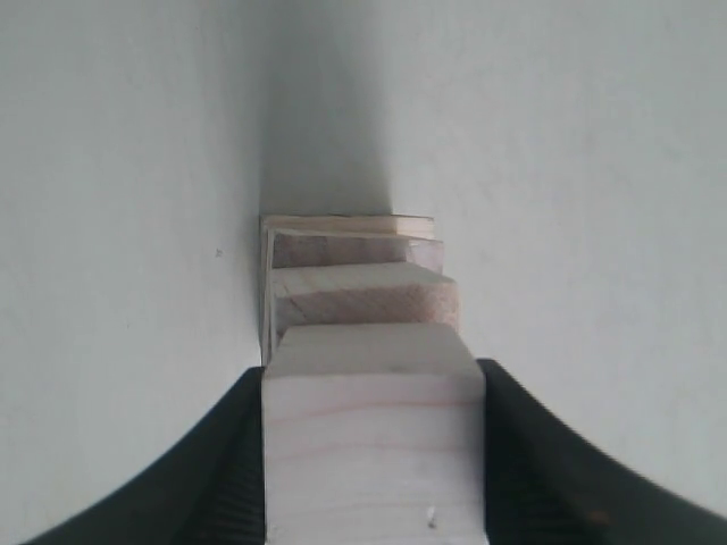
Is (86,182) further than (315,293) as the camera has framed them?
Yes

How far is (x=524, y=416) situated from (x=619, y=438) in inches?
13.43

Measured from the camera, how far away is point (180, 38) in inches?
12.22

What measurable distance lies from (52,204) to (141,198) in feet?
0.149

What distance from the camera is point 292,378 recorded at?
108 millimetres

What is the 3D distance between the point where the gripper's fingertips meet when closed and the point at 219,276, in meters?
0.221

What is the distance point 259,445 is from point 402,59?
0.277 metres

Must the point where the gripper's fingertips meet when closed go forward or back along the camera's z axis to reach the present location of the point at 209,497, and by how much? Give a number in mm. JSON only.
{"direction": "back", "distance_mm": 45}

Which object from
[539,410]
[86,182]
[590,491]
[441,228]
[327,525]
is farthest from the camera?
[441,228]

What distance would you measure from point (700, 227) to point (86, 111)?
390 mm

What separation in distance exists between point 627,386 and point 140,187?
13.17 inches

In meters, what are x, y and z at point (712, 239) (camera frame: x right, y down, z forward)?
(0.239, -0.008, 0.386)

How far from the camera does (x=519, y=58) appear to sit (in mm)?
347

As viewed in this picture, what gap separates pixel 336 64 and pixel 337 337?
0.231 metres

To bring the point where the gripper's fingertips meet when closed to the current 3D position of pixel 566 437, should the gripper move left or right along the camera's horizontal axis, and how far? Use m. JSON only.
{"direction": "right", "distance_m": 0.029}

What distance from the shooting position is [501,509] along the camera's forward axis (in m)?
0.098

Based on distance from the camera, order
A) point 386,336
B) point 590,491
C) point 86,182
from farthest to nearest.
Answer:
point 86,182 → point 386,336 → point 590,491

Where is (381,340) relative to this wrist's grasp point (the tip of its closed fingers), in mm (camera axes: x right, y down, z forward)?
(3, -13, 12)

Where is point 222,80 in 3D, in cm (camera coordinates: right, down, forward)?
(-7.8, -9.6, 31.6)

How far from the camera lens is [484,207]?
1.149ft

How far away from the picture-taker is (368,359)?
4.66 inches

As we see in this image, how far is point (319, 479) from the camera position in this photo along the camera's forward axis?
11.1 cm

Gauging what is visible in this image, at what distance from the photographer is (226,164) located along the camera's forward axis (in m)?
0.320

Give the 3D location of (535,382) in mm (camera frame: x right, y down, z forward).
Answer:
(113, 86, 367)

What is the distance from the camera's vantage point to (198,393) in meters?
0.328

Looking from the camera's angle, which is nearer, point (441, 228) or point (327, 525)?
point (327, 525)

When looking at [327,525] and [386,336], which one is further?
[386,336]
